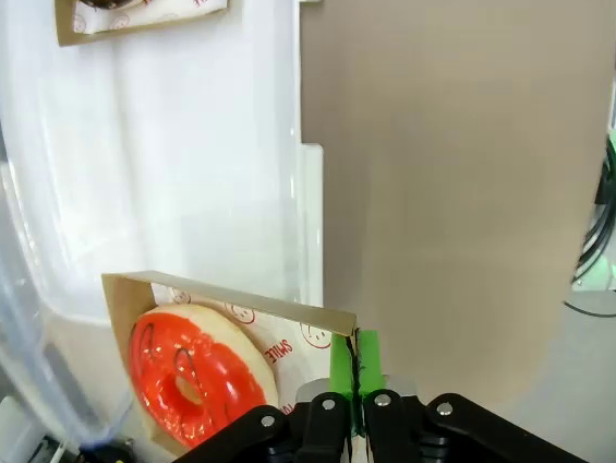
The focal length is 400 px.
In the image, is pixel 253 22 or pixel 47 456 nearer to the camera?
pixel 253 22

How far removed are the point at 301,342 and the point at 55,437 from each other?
311.5 centimetres

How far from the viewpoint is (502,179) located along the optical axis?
0.292 metres

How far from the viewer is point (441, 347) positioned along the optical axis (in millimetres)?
372

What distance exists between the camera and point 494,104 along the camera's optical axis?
0.875 feet

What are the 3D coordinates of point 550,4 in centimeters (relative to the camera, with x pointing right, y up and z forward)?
(18.3, 17.4, 22.5)

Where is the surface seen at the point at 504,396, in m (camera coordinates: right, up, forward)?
(0.233, -0.196, 0.401)

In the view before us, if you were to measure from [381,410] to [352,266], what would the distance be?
0.243 m

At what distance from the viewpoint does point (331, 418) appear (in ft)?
0.313

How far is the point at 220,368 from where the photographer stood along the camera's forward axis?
0.158m

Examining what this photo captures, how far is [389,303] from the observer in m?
0.351

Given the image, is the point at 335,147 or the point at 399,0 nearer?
the point at 399,0

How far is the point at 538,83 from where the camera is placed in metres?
0.255

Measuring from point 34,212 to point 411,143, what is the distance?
13.97 inches

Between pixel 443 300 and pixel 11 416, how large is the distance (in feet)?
9.402

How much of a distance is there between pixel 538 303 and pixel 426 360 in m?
0.129

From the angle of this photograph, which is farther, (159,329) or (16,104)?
(16,104)

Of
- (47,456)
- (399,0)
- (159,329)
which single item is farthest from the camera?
(47,456)

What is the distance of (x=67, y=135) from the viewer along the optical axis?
11.68 inches

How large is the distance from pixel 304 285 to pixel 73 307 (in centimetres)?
25.8

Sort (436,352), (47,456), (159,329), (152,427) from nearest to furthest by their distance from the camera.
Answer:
1. (159,329)
2. (152,427)
3. (436,352)
4. (47,456)

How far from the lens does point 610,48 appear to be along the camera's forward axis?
23.1 cm

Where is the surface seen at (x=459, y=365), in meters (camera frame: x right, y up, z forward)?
(0.161, -0.142, 0.382)
